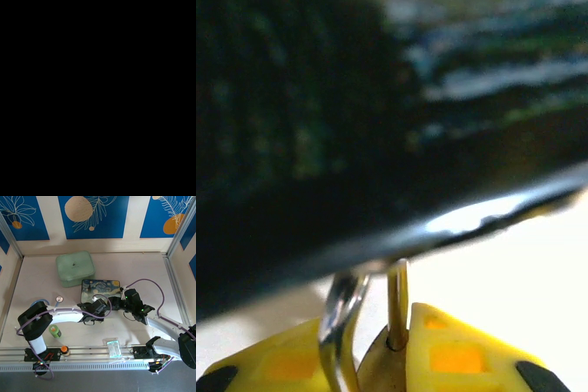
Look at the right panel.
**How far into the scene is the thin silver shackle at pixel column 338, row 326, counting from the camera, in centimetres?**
7.9 cm

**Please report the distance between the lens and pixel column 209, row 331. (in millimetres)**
96 mm

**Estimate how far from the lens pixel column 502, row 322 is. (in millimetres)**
127 mm

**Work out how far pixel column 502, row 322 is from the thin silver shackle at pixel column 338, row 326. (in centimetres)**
7.3 cm

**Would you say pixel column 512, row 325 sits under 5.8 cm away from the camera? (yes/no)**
no

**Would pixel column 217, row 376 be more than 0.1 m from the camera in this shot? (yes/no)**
no

